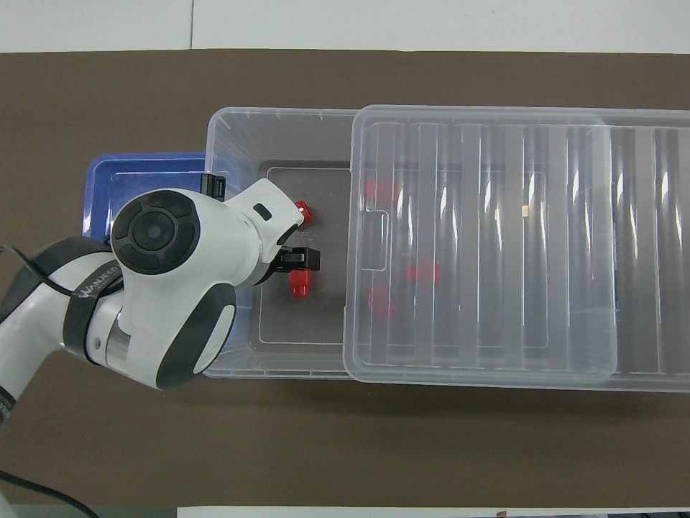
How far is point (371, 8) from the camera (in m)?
0.915
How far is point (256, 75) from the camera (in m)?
0.890
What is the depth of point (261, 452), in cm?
81.8
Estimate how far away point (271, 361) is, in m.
0.839
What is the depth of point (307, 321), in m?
0.845
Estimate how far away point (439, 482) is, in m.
0.814
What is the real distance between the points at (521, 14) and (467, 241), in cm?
50.2
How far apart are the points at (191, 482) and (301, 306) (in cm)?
33.8
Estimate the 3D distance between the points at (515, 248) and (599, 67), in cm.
44.4
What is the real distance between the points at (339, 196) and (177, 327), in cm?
49.8
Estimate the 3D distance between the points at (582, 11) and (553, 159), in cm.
40.3
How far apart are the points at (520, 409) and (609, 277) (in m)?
0.288
